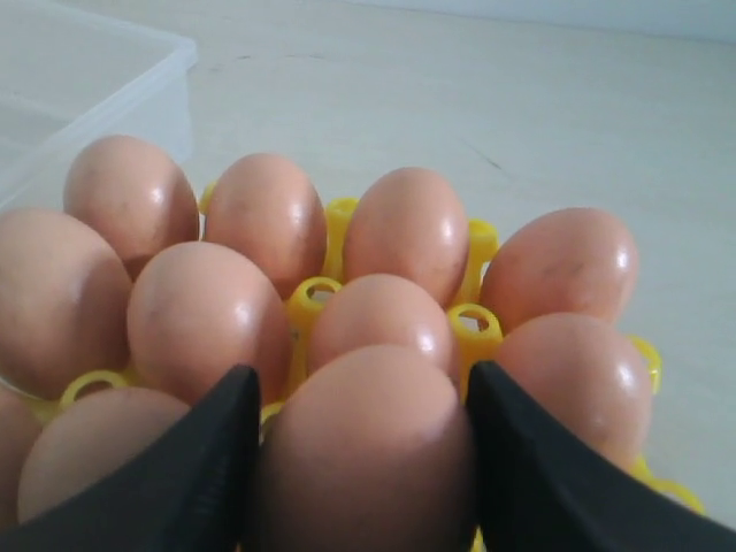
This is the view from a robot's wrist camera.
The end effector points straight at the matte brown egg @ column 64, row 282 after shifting 7.9 cm left and 1.1 cm up.
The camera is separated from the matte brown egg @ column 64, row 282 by 15.2 cm.
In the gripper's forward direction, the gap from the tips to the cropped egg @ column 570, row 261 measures 6.1 cm.
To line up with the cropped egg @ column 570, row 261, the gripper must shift right.
